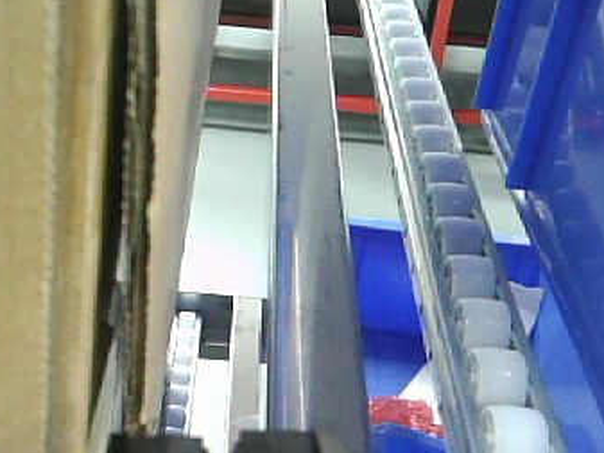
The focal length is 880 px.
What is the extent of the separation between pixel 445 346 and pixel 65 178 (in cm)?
36.5

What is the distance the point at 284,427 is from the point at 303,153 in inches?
7.83

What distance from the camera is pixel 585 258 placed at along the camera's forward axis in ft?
1.44

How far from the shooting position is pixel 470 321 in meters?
0.46

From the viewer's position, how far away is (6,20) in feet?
0.34

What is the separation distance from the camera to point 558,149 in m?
0.49

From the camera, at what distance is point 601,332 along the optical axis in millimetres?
410

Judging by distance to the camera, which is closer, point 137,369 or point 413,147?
point 137,369

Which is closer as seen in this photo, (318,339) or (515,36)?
(318,339)

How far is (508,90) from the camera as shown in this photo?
58.5cm

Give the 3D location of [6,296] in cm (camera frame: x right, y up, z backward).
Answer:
(-4.1, -1.0, -12.1)

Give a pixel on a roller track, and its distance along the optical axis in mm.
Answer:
(479,355), 445 mm

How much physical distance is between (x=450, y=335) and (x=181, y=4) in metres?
0.35

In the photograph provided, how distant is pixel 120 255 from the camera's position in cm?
13.2

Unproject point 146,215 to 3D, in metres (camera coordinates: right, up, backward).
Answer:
(-0.022, 0.002, -0.127)

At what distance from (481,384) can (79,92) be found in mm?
349

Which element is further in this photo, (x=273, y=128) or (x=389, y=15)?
(x=389, y=15)

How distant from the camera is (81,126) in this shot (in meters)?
0.11
